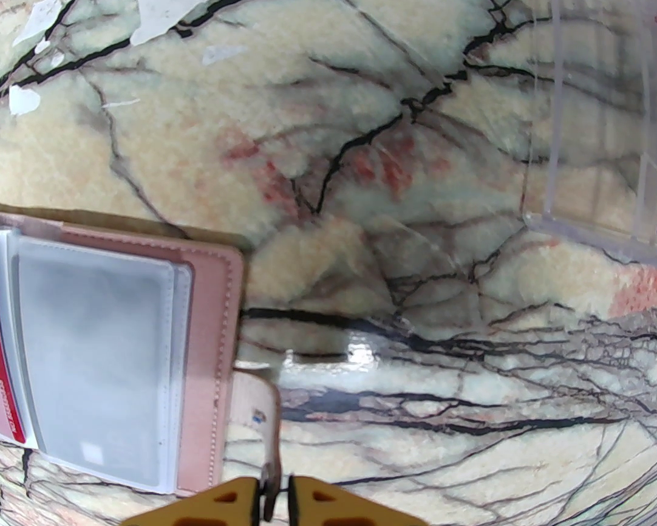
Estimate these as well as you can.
Operator: Work out how far the point at (203, 327) is from the camera's viewpoint. In inches, please.
Robot: 4.5 inches.
Operator: How far is the point at (232, 260) from me, looking through this camera in inches?
Robot: That's 4.5 inches.
Operator: Estimate the distance that separates the point at (291, 45) and the point at (216, 431). In inches, please.
Robot: About 4.9 inches, straight-line.
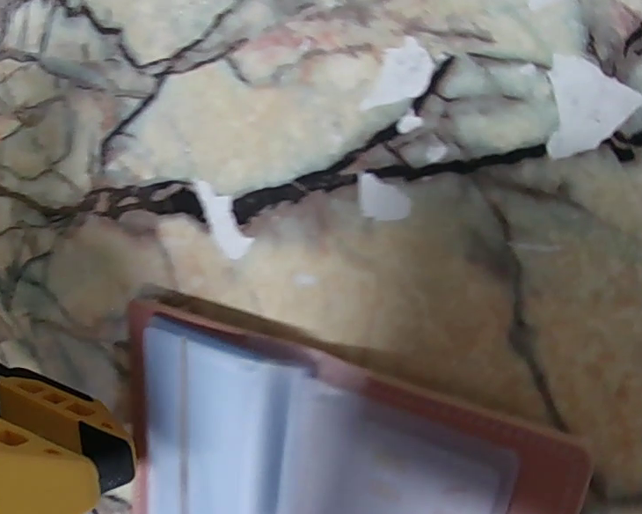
Operator: Work out how far the point at (290, 56) is from the camera's viewpoint. In inches, please.
Robot: 6.1 inches.
Operator: How far is the point at (497, 376) from me, looking through this camera in inches?
Robot: That's 4.8 inches.
Operator: Estimate the distance that separates the point at (441, 85) and the point at (539, 482). In inches, please.
Robot: About 3.4 inches, straight-line.
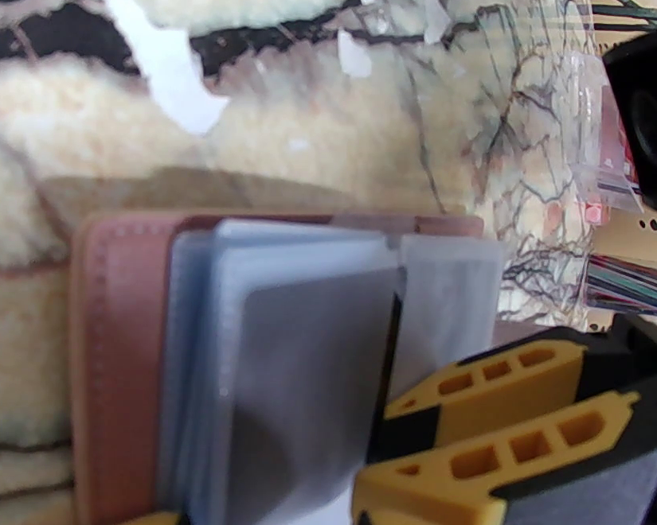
Operator: Work out how far the point at (343, 151) is from the camera's viewpoint. In inches, please.
Robot: 5.0 inches.
Operator: How far is the point at (296, 153) from me, looking through this camera in inches?
Robot: That's 4.4 inches.
Operator: Estimate the distance that separates the point at (198, 305) and the point at (541, 397). In inches, please.
Robot: About 3.5 inches, straight-line.
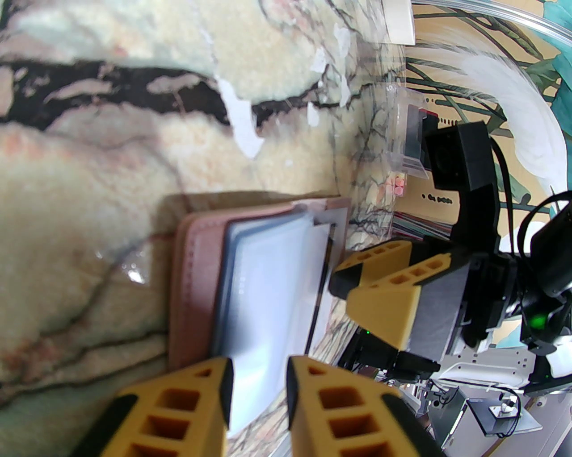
Operator: Work out how far the point at (461, 187) is from the camera's viewpoint. In inches, please.
Robot: 5.9 inches.
Operator: How far is the point at (283, 161) from me, looking through this camera in inches?
Robot: That's 4.6 inches.
Operator: Estimate the distance that separates the point at (202, 99) and the point at (456, 282). In inches, please.
Robot: About 5.5 inches, straight-line.
